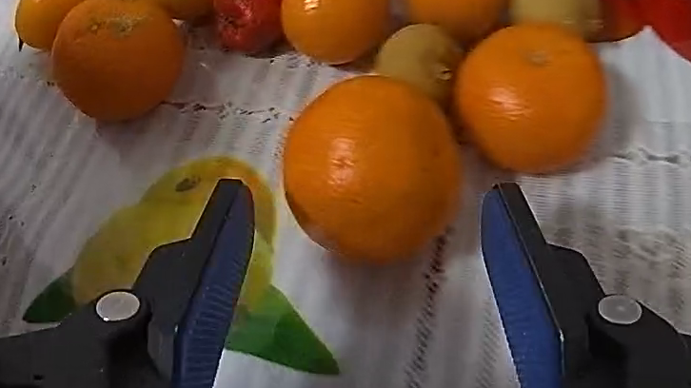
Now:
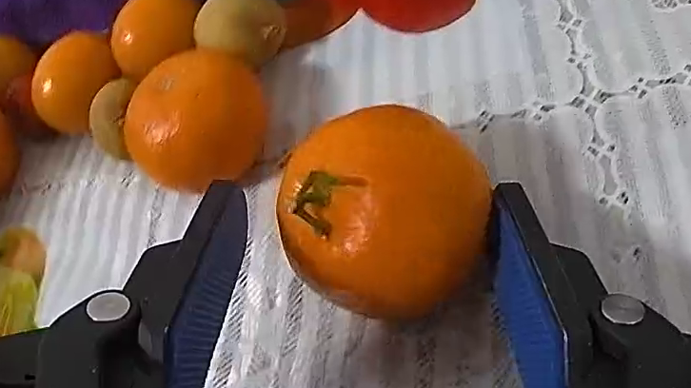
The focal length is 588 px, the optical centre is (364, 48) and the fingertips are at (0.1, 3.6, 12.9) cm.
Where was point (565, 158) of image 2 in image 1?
out of view
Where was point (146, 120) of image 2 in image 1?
[494, 86]
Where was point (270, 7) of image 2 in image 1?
[594, 1]
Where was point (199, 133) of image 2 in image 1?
[567, 116]
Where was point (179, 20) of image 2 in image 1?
out of view
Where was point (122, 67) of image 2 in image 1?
[419, 11]
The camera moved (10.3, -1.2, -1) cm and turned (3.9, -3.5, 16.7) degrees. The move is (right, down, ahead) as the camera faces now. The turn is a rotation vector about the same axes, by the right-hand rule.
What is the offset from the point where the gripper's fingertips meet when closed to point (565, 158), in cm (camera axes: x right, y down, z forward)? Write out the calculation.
Match in image 1: out of view, so can't triangulate
Depth by eye ≈ 12.9 cm
Right of the camera ≈ 4.7 cm
Down from the camera ≈ 2.5 cm
Offset = (right, down, depth) - fingertips = (4.7, 2.5, 12.9) - (0.1, 3.6, 12.9) = (4.6, -1.1, 0.0) cm
Between the fingers? maybe
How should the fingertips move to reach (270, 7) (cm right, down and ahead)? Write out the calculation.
Match in image 1: (594, 1)
Lens distortion: small
Corrected for the turn = (594, 1) rotated by (-3.9, 3.5, -16.7) degrees = (616, -31)
Parallax in x = 616 - 270 = 346 px
Pixels from centre = 616 - 364 = 252 px
Depth = (focal length × move right - pixels from centre × move ahead) / parallax = (588 × 10.3 - 252 × (-1)) / 346 = (6056.4 - (-252)) / 346 = 6308.4 / 346 = 18.2 cm
Right of the camera = (x - centre x) × depth / focal length = (270 - 364) × 18.2 / 588 = -2.9 cm
Down from the camera = (y - centre y) × depth / focal length = (7 - 48) × 18.2 / 588 = -1.3 cm
Offset = (right, down, depth) - fingertips = (-2.9, -1.3, 18.2) - (0.1, 3.6, 12.9) = (-3.0, -4.9, 5.3) cm
Between the fingers? no
